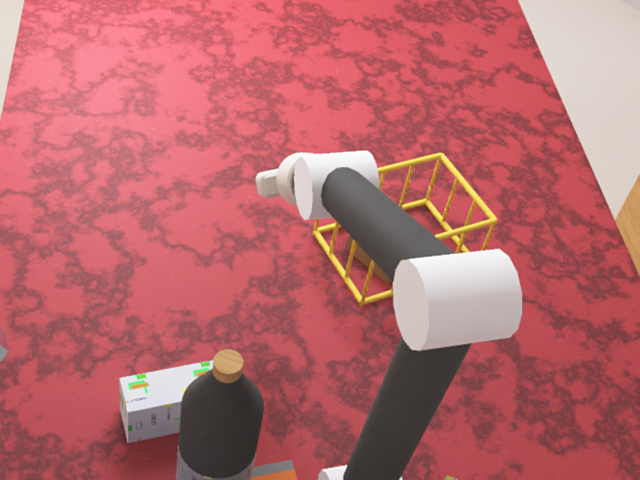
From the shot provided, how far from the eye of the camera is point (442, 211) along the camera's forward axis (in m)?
1.59

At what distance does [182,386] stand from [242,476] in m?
0.19

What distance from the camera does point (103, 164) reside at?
1.55 metres

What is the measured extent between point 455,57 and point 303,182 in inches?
36.76

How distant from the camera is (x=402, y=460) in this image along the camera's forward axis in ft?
3.08

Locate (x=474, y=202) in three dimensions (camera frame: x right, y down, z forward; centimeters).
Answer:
(24.3, -5.9, 146.4)

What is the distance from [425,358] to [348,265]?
633 millimetres

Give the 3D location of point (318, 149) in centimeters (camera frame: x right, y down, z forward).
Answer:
(-0.3, -16.1, 165.6)

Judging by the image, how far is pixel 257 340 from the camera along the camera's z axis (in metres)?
1.35

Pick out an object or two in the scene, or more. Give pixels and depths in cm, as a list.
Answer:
- bottle [219, 423]: 95.5 cm

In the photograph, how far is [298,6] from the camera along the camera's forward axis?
1961mm

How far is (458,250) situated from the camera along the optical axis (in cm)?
143.9

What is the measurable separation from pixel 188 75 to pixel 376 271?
0.56 meters

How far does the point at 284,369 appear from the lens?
132.0 cm

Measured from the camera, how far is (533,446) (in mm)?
1292

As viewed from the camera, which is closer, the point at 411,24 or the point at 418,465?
the point at 418,465

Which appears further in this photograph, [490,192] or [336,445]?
[490,192]

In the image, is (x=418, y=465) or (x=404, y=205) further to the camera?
(x=404, y=205)
